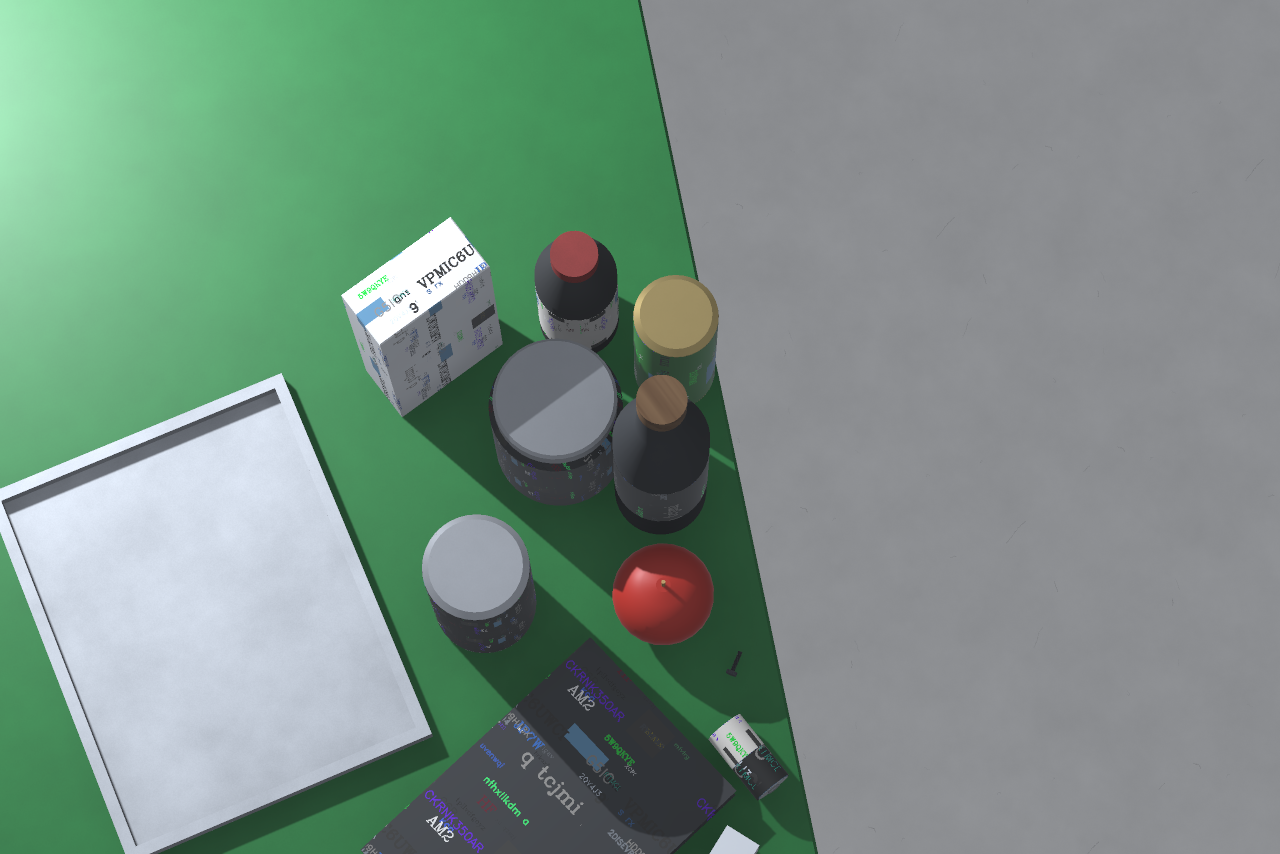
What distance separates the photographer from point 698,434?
6.211ft

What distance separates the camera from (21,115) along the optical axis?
83.19 inches

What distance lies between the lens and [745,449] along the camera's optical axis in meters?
2.70

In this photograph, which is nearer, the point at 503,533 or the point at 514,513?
the point at 503,533

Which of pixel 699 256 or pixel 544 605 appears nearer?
pixel 544 605

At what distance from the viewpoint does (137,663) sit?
6.618ft

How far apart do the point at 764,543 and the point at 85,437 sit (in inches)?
30.94

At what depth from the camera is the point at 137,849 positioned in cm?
197.9

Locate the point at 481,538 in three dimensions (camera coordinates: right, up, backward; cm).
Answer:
(-9.7, -6.8, -191.5)

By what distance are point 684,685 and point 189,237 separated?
448mm

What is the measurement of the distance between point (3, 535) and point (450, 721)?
0.32 metres

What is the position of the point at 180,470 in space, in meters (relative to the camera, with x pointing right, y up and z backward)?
(-0.301, -0.028, -2.049)

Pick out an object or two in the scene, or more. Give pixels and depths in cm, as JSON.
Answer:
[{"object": "bottle", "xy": [661, 457], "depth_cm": 188.0}, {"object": "box", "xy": [425, 316], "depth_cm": 190.3}]

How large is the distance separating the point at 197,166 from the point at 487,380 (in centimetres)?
24.7

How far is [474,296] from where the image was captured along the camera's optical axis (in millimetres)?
1936

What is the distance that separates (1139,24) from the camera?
9.172ft

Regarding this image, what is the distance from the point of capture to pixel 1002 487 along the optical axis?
8.829 feet
